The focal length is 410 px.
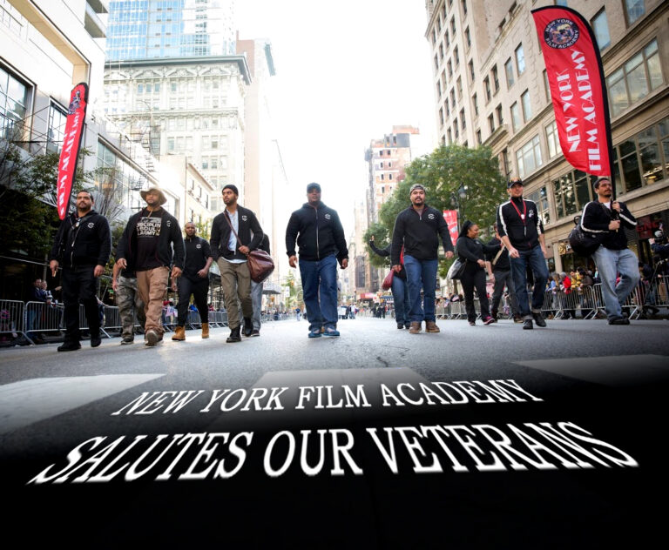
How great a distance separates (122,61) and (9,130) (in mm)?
72787

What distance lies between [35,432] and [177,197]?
36.9 m

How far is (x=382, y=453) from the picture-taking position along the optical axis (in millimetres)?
1201

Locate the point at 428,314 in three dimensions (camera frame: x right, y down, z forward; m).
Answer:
(1.41, 0.60, 6.22)

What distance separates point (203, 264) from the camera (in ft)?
24.7

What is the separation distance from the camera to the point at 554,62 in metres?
7.86

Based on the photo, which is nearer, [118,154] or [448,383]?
[448,383]

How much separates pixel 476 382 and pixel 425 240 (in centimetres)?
437

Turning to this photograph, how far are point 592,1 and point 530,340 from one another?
23599mm

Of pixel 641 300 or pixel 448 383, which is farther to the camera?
pixel 641 300

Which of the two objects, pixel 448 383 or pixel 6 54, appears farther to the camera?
pixel 6 54

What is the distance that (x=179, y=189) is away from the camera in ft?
119

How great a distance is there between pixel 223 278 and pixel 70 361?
264 cm

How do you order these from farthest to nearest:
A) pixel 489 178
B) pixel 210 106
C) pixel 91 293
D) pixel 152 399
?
pixel 210 106 > pixel 489 178 > pixel 91 293 > pixel 152 399

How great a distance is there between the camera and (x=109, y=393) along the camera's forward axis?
2215 millimetres

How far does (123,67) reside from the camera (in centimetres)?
7369

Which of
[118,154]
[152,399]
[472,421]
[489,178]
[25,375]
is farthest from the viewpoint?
[489,178]

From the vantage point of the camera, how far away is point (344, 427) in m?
1.46

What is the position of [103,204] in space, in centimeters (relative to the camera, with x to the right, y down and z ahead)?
(-944, -286, 1684)

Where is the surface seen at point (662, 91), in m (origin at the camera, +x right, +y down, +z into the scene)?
(12.81, -7.16, 16.11)

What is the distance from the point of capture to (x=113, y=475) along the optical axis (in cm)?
112

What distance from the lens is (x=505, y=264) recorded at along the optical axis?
8.70 metres

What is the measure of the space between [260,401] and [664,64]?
2142 centimetres
